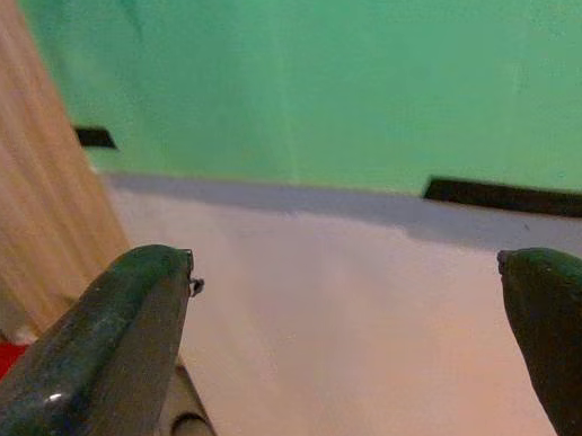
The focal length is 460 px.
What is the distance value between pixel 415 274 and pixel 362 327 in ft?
0.27

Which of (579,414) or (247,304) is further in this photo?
(247,304)

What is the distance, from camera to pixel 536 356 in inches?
3.33

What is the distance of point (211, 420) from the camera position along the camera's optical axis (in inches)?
23.83

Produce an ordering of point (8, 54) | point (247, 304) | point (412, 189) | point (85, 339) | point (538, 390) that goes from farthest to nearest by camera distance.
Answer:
point (8, 54) → point (247, 304) → point (412, 189) → point (538, 390) → point (85, 339)

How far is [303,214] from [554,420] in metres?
0.24

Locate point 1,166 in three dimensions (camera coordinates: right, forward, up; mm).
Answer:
(-409, 659, 73)

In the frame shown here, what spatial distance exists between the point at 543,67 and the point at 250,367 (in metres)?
0.39

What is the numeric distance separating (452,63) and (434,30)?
1.8 cm

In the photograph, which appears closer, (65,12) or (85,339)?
(85,339)

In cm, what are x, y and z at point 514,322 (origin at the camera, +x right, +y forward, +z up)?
(4.7, 9.3, -2.2)

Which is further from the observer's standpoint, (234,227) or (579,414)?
(234,227)

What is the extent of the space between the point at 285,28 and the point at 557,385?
0.20 meters

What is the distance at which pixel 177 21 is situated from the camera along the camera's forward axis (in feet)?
0.81

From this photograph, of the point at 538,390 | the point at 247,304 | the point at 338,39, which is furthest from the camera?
the point at 247,304

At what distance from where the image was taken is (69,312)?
71 millimetres

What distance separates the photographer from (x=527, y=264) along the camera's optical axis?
8.7 centimetres

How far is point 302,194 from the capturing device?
0.30 metres

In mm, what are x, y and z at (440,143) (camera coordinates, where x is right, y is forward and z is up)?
(80, 238, 40)

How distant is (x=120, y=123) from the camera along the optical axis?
1.001ft

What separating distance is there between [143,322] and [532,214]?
0.24 meters

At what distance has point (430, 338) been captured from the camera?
1.165 feet

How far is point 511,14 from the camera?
0.19 metres
